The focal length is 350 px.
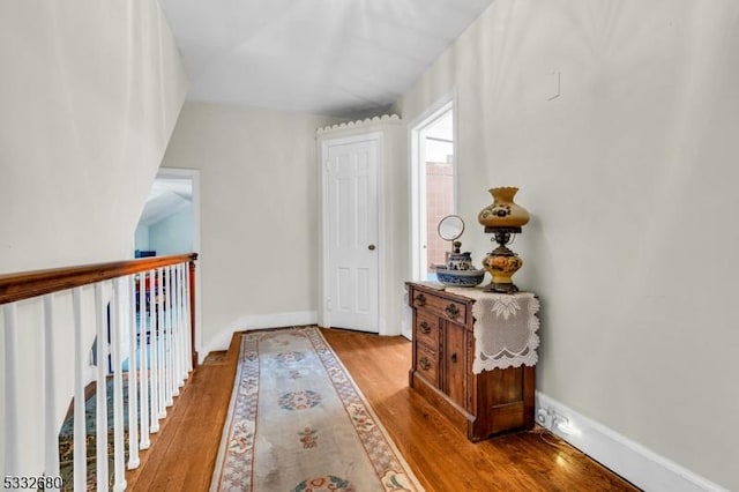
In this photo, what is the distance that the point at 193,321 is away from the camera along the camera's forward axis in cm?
261

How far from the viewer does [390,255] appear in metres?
3.55

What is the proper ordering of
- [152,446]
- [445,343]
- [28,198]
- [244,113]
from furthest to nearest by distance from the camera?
[244,113] > [445,343] > [152,446] > [28,198]

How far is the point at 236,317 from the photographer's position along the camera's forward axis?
3.84 metres

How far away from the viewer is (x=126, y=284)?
1.72 meters

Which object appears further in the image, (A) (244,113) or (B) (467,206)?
(A) (244,113)

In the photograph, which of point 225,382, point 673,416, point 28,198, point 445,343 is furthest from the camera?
point 225,382

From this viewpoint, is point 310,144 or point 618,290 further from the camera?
point 310,144

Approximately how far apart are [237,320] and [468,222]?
270 cm

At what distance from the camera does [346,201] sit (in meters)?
3.73

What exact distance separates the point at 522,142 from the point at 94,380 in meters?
3.68

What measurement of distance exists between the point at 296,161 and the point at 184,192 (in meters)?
3.81

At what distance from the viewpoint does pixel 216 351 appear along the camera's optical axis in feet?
12.4

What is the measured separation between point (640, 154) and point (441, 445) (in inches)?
61.0

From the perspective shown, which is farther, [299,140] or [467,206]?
[299,140]

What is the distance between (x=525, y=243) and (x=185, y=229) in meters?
9.66

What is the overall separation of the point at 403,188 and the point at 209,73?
2.05 meters

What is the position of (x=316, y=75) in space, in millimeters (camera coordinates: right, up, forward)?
(-476, 1542, 3168)

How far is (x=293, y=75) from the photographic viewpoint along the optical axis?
3172 millimetres

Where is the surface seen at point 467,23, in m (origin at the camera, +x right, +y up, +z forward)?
(0.67, 1.53, 2.41)

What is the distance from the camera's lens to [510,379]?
1820 millimetres

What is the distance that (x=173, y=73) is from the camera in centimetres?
258

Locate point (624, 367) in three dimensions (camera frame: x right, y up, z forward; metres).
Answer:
(1.08, -0.52, 1.48)
